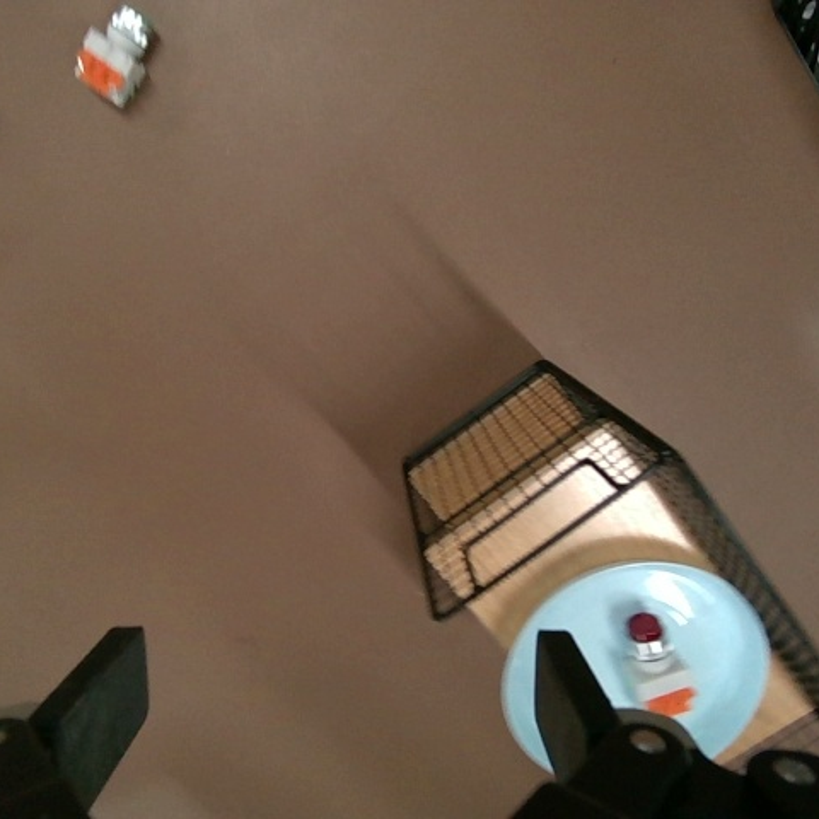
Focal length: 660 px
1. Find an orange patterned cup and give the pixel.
I'd need a view that shows the orange patterned cup, and this one doesn't.
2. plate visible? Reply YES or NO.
YES
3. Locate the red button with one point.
(x=649, y=637)
